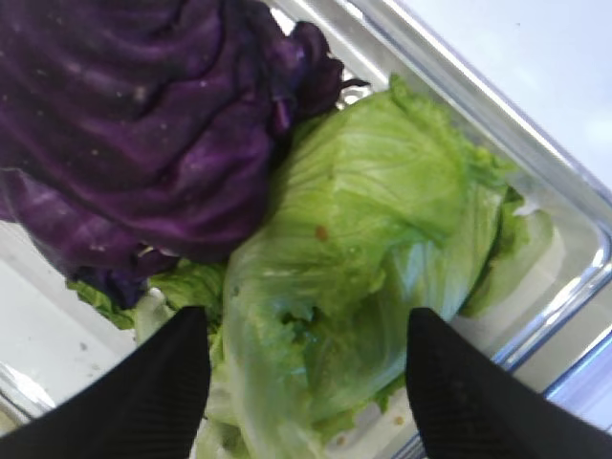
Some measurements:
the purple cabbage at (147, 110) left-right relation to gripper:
left
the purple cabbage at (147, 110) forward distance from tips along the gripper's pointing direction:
13 millimeters
